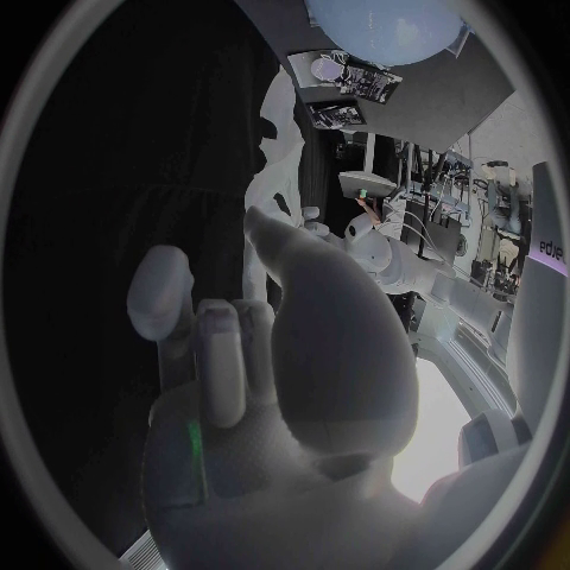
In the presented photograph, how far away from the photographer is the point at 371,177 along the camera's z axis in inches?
48.57

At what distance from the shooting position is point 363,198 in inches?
72.33

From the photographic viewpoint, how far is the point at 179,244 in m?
0.491

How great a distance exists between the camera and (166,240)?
0.441 metres
